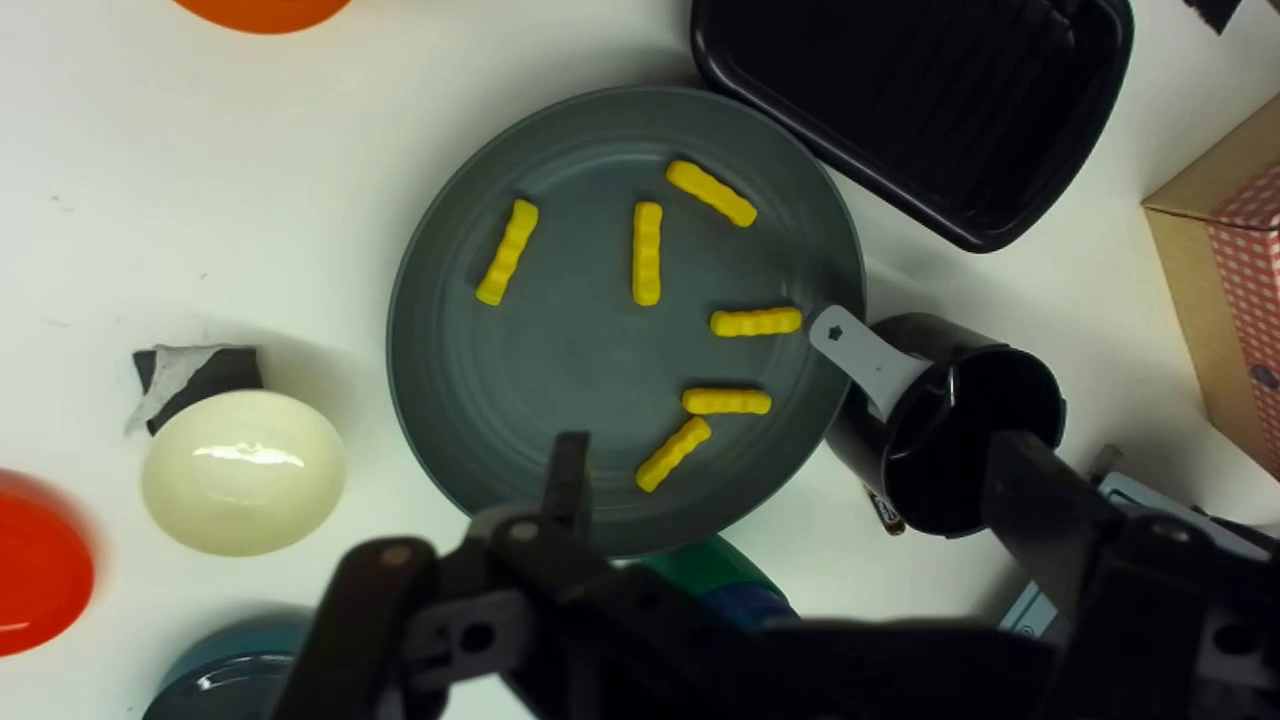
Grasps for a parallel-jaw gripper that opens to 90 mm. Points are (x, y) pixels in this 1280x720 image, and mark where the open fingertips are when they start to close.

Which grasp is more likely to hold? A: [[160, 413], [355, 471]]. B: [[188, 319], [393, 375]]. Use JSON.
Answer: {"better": "A", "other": "misses"}

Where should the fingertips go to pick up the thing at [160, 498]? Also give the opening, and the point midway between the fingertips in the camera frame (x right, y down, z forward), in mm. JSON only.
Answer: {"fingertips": [[156, 422], [352, 476]], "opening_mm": 90, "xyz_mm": [-187, 44, 358]}

